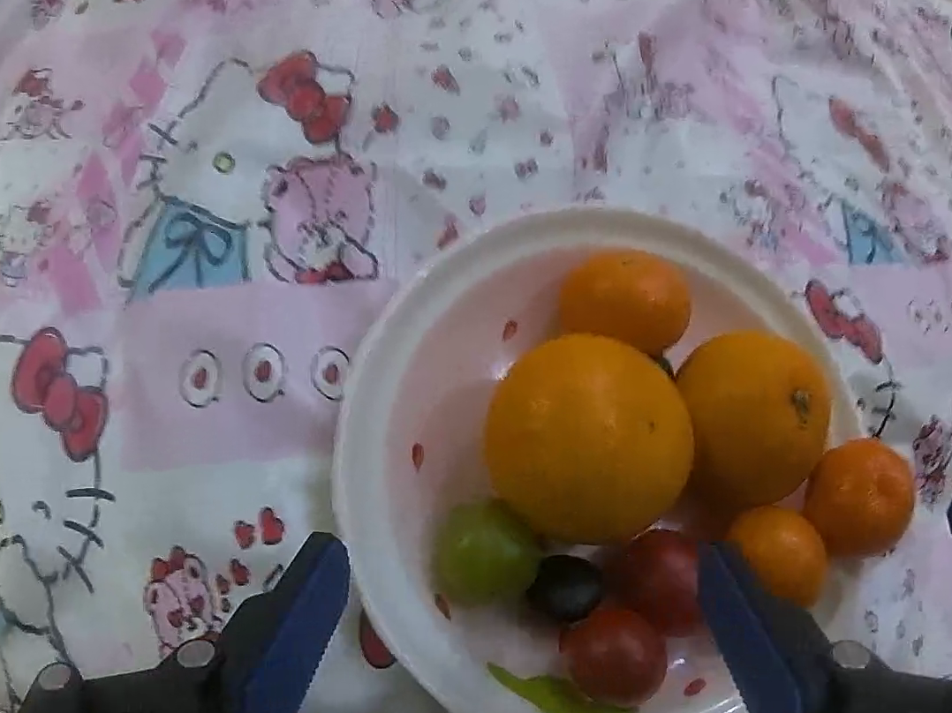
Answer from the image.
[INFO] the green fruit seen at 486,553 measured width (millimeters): 30
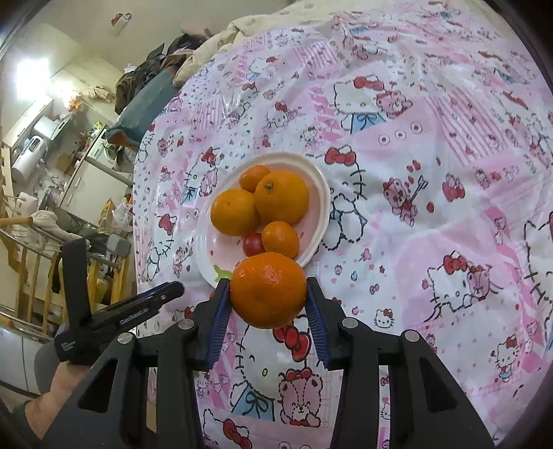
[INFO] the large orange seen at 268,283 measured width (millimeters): 40
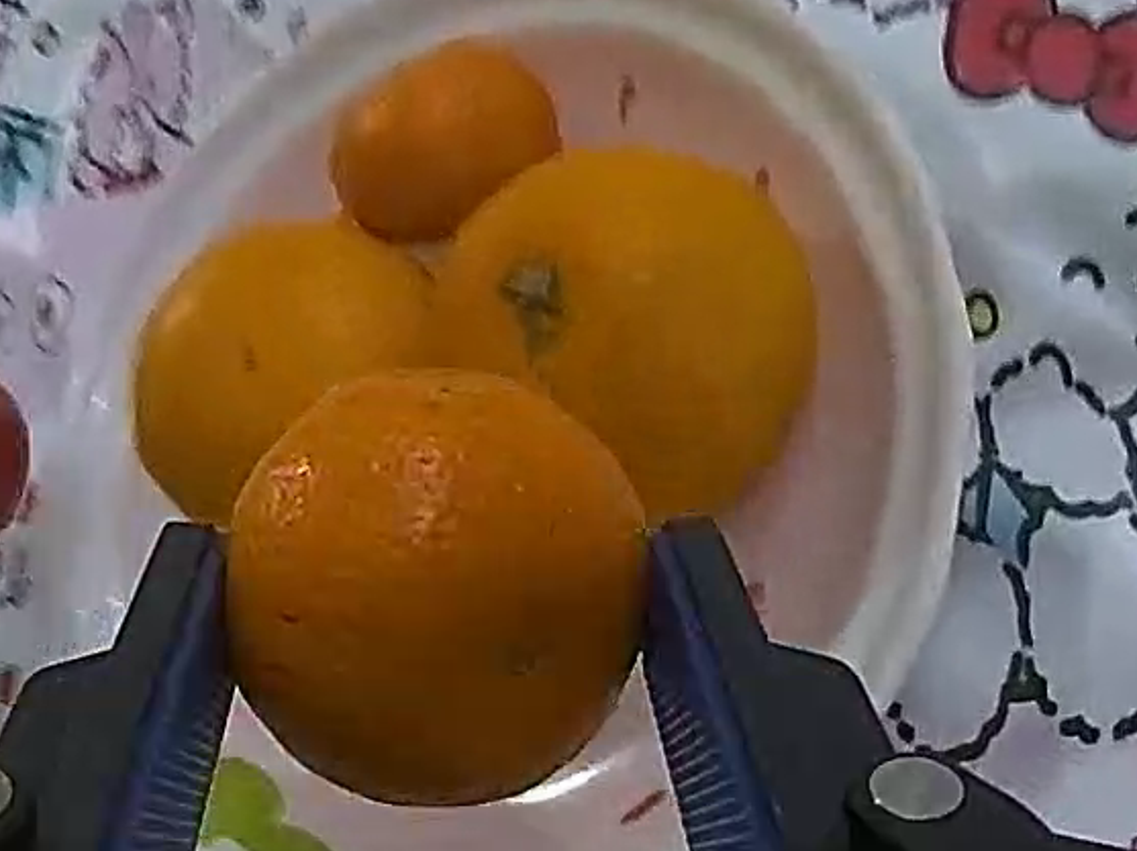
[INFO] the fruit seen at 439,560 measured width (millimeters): 37
